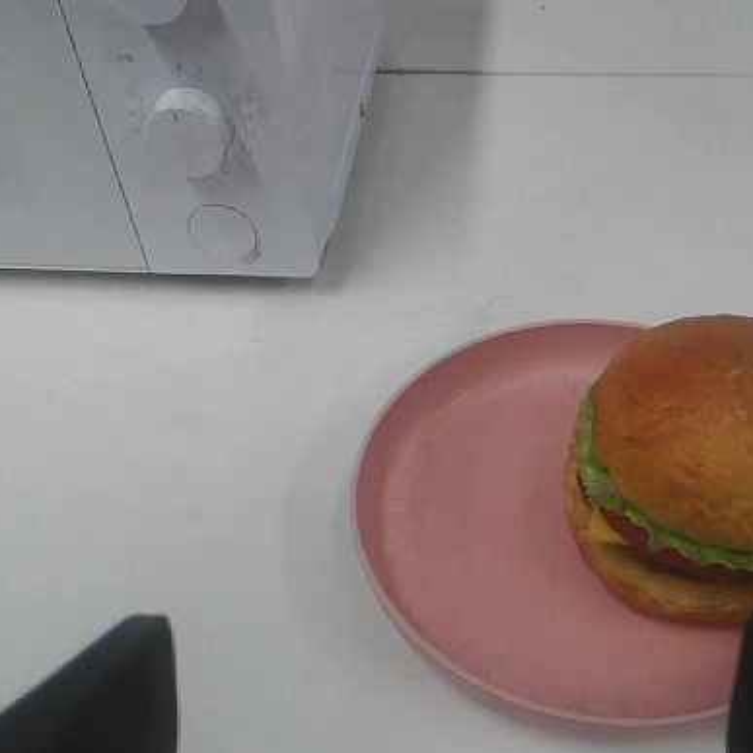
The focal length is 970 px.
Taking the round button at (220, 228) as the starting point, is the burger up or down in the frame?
Down
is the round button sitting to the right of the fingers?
No
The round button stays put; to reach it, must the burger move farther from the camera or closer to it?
Farther
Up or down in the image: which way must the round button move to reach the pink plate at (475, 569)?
Down
